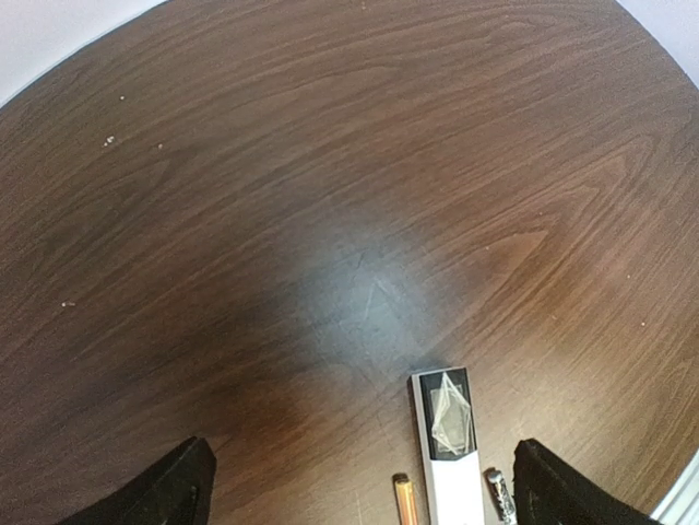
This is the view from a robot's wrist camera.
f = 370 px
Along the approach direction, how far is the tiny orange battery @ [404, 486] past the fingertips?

2.5 inches

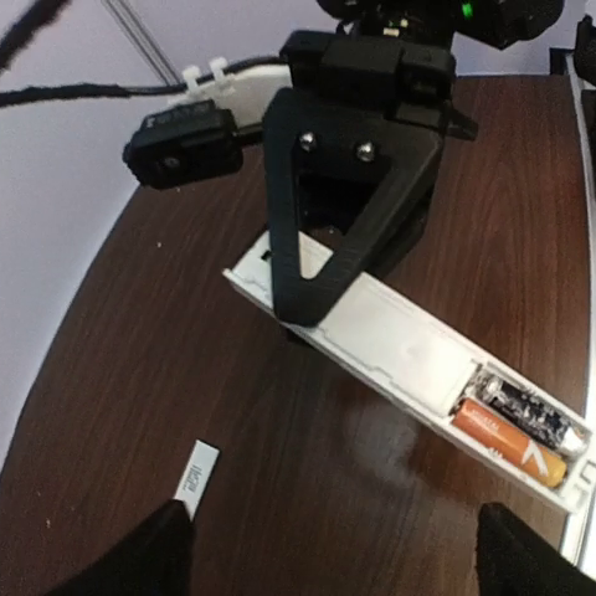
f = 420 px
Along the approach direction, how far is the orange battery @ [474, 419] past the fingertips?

1.4 inches

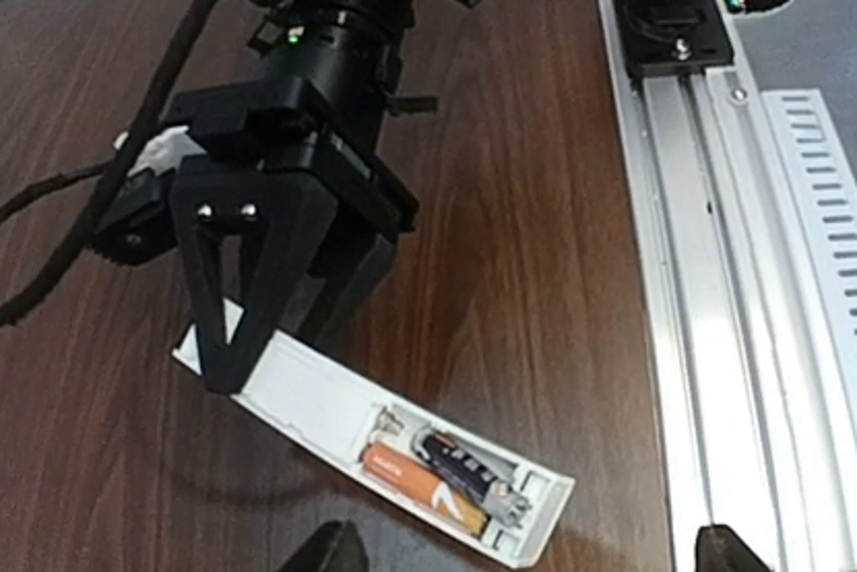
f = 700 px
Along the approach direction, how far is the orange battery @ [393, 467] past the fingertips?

3.1 inches

